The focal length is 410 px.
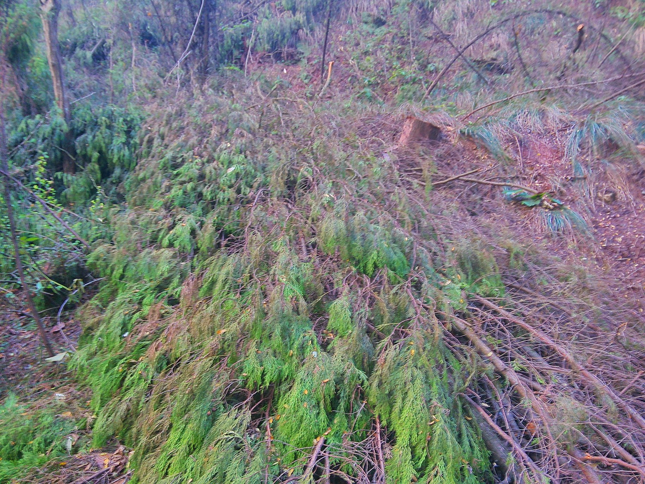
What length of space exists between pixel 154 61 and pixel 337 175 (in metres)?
5.77

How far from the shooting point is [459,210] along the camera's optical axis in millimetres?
4984

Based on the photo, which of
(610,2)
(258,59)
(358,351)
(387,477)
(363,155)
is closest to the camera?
(387,477)

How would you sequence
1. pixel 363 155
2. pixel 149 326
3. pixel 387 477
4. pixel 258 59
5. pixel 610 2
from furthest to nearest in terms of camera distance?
1. pixel 258 59
2. pixel 610 2
3. pixel 363 155
4. pixel 149 326
5. pixel 387 477

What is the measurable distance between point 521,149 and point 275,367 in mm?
4916

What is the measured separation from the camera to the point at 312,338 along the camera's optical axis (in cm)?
295

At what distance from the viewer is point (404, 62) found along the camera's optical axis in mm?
8805

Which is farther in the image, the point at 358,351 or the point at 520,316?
the point at 520,316

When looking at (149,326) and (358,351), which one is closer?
(358,351)

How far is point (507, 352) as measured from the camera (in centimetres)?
313

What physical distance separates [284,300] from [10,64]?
540cm

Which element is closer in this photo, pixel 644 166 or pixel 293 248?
pixel 293 248

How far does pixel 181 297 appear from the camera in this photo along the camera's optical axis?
3441 mm

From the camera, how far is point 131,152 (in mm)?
5863

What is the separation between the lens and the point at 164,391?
2904 millimetres

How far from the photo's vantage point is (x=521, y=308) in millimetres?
3445

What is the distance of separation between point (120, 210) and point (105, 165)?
53.6 inches

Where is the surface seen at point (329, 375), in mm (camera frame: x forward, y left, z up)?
(2666, -44, -860)

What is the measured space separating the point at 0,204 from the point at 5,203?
0.40 feet

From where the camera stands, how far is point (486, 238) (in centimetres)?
408

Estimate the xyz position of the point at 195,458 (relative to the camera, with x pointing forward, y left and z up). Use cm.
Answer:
(252, 77, -131)

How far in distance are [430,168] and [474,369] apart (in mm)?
3273

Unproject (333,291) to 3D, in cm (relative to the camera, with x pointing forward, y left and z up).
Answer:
(339, -9, -41)
